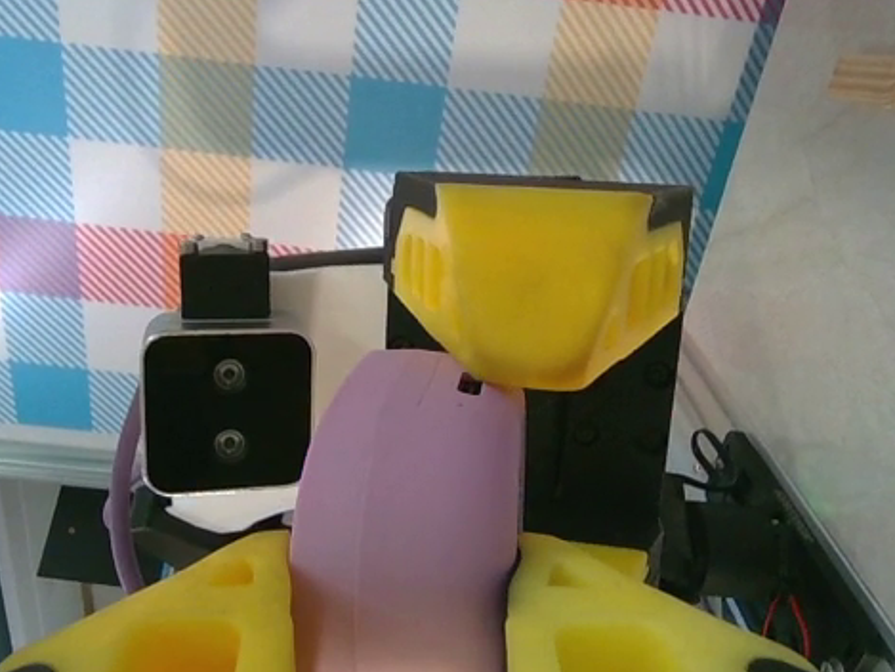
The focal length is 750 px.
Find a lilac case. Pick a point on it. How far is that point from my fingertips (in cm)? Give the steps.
Where the fingertips would meet: pixel (398, 581), depth ≈ 9.3 cm
Lilac case: pixel (405, 520), depth ≈ 8.2 cm
Forward = object depth - fingertip depth = 8.2 - 9.3 = -1.1 cm
Right of the fingertips ≈ 0.1 cm
Down from the fingertips ≈ -1.1 cm
Straight-line distance = sqrt(forward^2 + right^2 + down^2) = sqrt((-1.1)^2 + 0.1^2 + (-1.1)^2) = 1.6 cm
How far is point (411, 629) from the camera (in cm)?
8.1
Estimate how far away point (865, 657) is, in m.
0.41
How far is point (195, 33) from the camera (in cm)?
66.3
